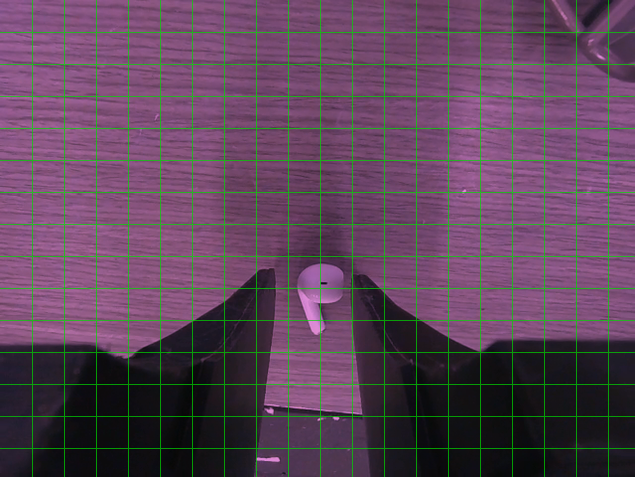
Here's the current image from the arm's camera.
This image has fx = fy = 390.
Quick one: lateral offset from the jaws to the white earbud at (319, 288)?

right: 3 millimeters

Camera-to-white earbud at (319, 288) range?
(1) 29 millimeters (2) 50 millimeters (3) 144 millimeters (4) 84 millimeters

3

